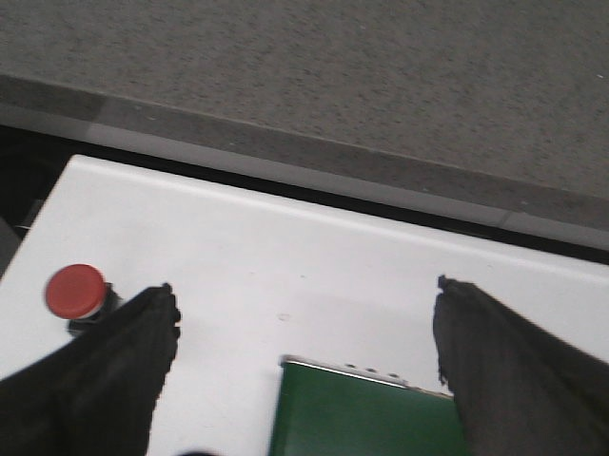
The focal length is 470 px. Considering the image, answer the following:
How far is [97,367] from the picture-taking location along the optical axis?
7.7 centimetres

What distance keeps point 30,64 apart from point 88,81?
0.053m

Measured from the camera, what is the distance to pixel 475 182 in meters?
0.379

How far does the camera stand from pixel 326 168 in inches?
15.74

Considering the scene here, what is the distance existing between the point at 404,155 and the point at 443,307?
0.271 m

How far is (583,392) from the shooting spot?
66 mm

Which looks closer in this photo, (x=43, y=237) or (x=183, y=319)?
(x=183, y=319)

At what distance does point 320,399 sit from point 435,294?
167mm

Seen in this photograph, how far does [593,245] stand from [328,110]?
10.87 inches

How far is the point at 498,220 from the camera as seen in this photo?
435 millimetres

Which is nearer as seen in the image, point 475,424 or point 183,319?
point 475,424

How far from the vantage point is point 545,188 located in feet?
1.212

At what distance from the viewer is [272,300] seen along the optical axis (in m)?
0.393

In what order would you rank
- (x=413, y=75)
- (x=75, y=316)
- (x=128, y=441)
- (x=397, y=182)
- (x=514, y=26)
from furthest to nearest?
(x=514, y=26), (x=413, y=75), (x=397, y=182), (x=75, y=316), (x=128, y=441)

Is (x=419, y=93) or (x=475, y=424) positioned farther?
(x=419, y=93)

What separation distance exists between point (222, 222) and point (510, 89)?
28.9cm

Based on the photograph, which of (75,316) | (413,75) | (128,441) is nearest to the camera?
(128,441)

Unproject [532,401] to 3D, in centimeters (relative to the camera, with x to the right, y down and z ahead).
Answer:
(3.7, 3.1, 7.6)

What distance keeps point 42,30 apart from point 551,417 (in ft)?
1.551

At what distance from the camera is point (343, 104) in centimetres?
39.7

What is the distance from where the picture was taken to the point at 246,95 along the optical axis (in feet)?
1.289

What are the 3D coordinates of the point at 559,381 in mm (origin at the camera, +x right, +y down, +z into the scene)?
(38, 26, 70)

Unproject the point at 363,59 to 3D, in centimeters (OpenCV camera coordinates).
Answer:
(5.4, -13.6, 43.1)
